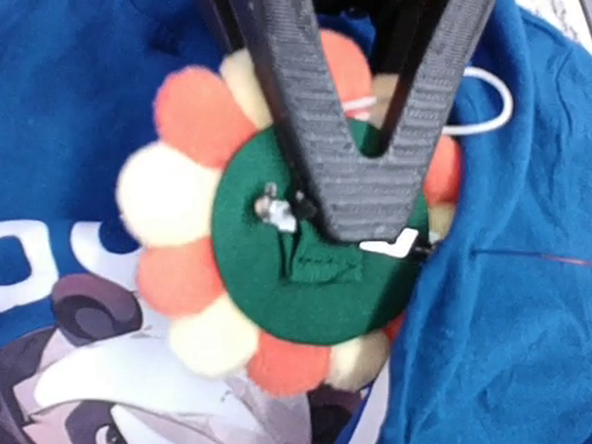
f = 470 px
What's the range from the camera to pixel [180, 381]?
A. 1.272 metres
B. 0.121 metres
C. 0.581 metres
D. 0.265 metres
B
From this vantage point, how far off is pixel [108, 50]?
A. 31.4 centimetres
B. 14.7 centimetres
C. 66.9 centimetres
B
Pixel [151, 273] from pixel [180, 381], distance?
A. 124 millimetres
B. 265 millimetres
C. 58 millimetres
C
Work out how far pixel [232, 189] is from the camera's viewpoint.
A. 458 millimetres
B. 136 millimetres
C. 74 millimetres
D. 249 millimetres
C
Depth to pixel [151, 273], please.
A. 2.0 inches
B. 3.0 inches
B
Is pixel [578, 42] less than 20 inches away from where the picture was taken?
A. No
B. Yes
B
